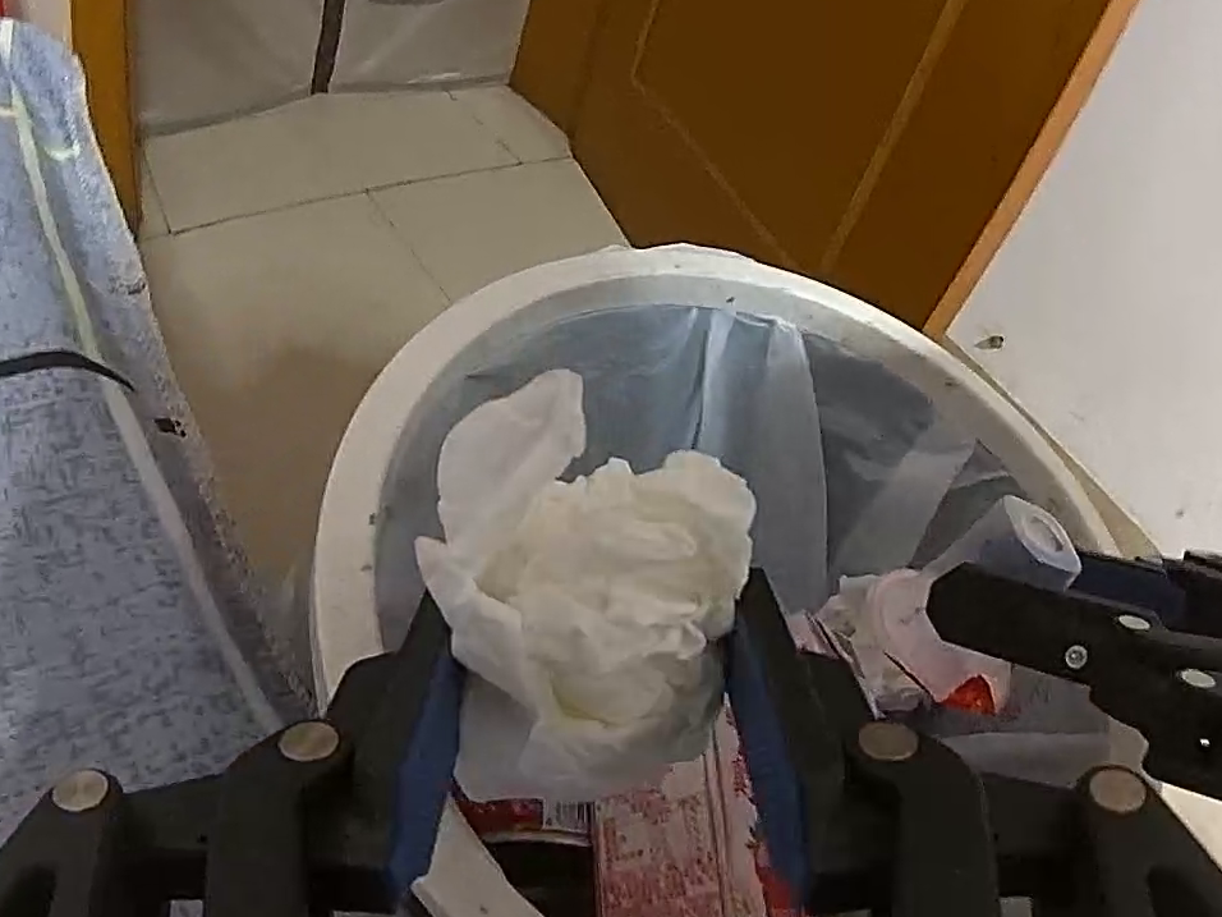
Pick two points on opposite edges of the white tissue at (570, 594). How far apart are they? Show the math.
Physical size ≈ 4.1 cm
Opposite edges: (419, 562), (727, 628)
Size in the image = √((727 - 419)² + (628 - 562)²) = 315 px
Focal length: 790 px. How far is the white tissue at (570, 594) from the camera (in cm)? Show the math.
Depth = focal length · physical size / size in the image = 790 · 4.1 / 315 = 10.3 cm
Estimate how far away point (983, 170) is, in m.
0.61
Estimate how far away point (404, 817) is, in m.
0.07
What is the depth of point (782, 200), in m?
0.88
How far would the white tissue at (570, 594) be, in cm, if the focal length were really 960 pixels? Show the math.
Depth = focal length · physical size / size in the image = 960 · 4.1 / 315 = 12.5 cm
